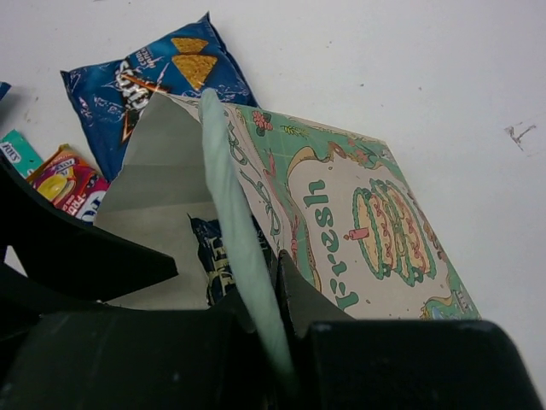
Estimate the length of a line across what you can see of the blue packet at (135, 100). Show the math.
True size ≈ 22.3 cm
Opposite edges: (83, 127), (229, 54)
Apparent size = √((229 - 83)² + (127 - 54)²) = 163 px
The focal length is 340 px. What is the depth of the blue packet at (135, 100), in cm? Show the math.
Depth = focal length × true size / apparent size = 340 × 22.3 / 163 = 46.5 cm
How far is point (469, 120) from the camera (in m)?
0.42
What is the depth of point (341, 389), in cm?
3.0
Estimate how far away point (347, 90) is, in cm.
45.7
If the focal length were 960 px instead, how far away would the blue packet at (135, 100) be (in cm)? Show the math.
Depth = focal length × true size / apparent size = 960 × 22.3 / 163 = 131.3 cm
